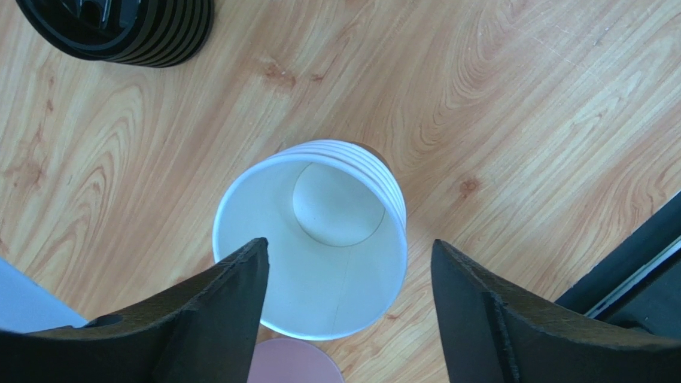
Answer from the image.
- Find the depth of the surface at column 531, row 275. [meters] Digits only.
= 0.304
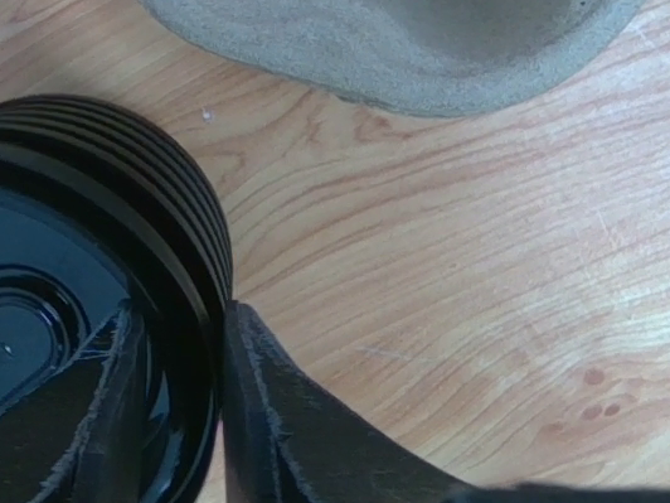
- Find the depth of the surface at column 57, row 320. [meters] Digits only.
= 0.151
